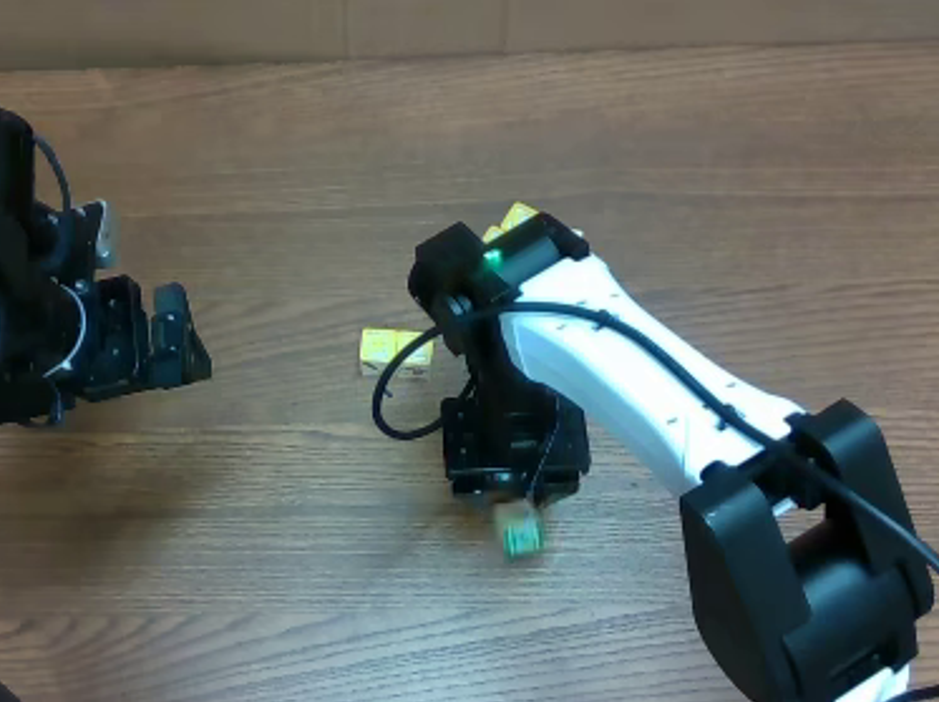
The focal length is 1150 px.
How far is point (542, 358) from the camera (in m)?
0.633
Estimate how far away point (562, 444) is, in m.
0.805
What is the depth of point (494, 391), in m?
0.738
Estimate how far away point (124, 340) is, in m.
0.690
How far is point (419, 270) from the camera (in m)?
0.774
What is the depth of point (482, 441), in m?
0.794
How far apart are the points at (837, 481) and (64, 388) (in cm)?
43.6
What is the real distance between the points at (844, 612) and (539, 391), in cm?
25.7
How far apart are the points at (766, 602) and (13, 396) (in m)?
0.452
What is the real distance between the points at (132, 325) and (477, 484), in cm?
27.4
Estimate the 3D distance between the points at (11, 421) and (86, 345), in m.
0.093
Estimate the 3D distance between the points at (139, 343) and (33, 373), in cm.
6.4
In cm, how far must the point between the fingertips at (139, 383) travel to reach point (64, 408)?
5.4
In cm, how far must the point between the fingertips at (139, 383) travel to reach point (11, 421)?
9.7
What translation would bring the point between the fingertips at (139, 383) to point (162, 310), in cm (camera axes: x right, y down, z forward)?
3.0, -4.0, -8.4
